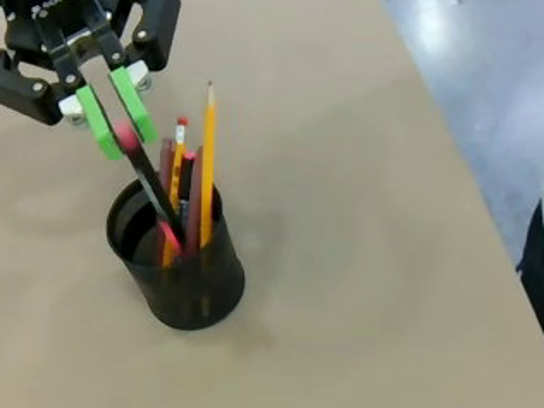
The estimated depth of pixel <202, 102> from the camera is 0.63 meters.
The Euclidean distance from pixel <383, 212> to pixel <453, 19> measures 1.80 meters.
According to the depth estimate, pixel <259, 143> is 0.58 meters from the camera.
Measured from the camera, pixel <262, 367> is 0.45 meters away.
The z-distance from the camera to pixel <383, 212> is 0.52 meters.
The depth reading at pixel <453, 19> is 2.10 meters.
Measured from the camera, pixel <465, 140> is 1.78 meters away.
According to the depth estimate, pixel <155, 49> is 0.34 meters from the camera.
